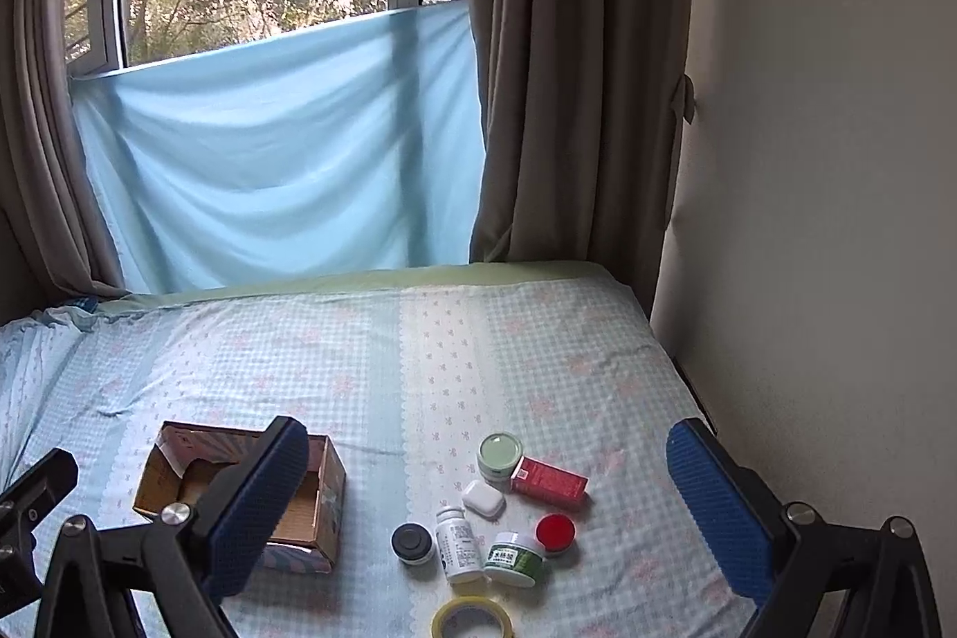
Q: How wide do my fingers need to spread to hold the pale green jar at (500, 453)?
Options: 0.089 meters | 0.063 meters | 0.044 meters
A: 0.063 meters
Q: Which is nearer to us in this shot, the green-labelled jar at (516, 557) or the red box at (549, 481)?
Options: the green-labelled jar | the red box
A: the green-labelled jar
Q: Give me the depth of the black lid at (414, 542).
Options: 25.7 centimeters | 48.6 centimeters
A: 48.6 centimeters
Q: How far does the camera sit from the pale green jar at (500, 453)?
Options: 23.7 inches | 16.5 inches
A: 23.7 inches
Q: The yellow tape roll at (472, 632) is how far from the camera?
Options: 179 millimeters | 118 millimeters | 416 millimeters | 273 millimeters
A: 416 millimeters
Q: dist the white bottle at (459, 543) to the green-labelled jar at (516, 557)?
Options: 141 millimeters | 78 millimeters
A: 78 millimeters
